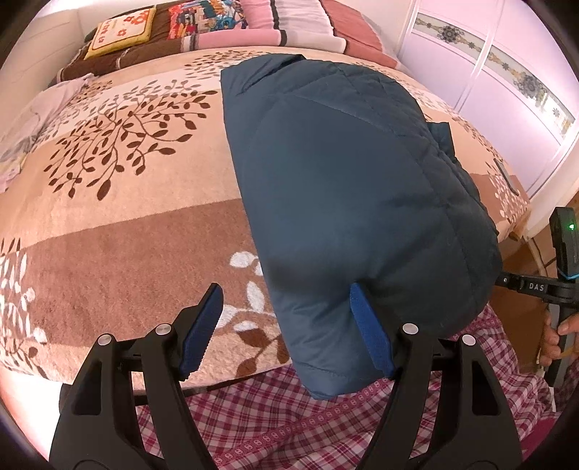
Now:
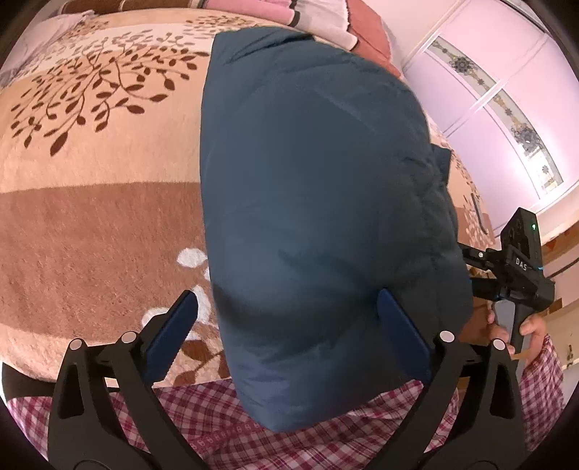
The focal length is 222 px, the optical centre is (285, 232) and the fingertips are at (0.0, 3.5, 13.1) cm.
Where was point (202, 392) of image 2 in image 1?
[266, 390]
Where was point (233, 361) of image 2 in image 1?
[288, 337]
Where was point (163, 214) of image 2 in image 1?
[211, 228]
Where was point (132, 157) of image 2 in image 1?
[174, 188]
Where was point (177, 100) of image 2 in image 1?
[201, 136]
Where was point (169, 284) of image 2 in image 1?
[225, 284]
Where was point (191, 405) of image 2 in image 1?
[256, 405]
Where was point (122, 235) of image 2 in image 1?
[177, 251]
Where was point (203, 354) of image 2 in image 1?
[261, 341]
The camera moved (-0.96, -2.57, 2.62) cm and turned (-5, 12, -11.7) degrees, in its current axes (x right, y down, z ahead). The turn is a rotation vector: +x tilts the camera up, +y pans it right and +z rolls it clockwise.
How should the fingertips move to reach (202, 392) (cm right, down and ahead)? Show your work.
Match in image 1: (266, 390)
Lens distortion: too large to triangulate
Depth by eye ≈ 18.4 cm
Right of the camera ≈ -9.1 cm
Down from the camera ≈ 17.6 cm
Offset = (right, down, depth) − fingertips = (-9.1, 17.6, 18.4) − (0.0, 3.5, 13.1) = (-9.1, 14.1, 5.3) cm
Is that point where the fingertips would close? no
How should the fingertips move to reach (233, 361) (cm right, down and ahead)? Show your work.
Match in image 1: (288, 337)
Lens distortion: too large to triangulate
Depth by eye ≈ 11.4 cm
Right of the camera ≈ -3.1 cm
Down from the camera ≈ 7.7 cm
Offset = (right, down, depth) − fingertips = (-3.1, 7.7, 11.4) − (0.0, 3.5, 13.1) = (-3.1, 4.2, -1.7) cm
Is that point where the fingertips would close? no
